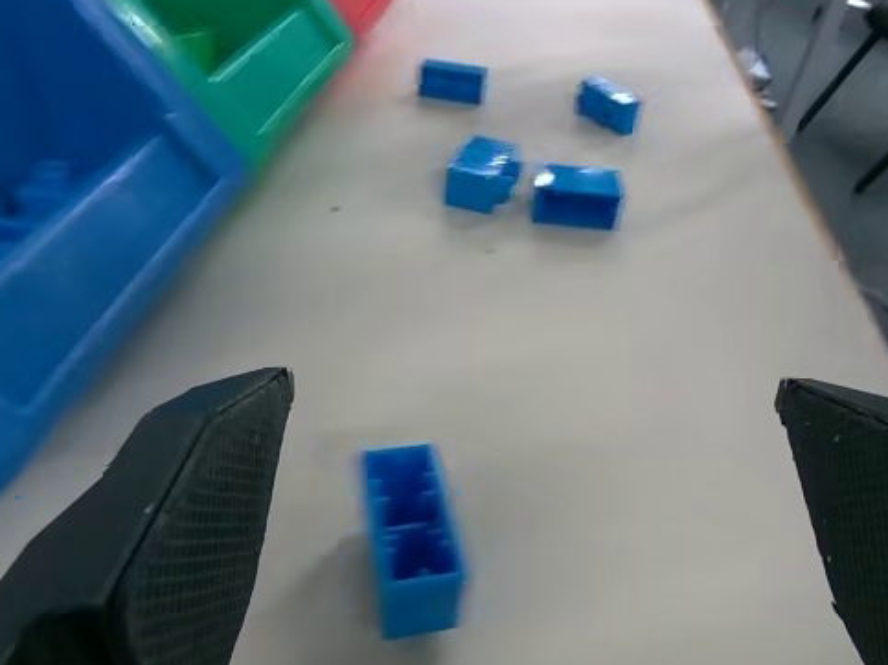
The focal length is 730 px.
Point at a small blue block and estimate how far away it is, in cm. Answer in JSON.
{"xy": [445, 81], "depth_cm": 34.9}
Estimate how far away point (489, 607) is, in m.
0.15
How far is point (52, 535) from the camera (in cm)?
6.2
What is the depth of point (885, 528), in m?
0.08
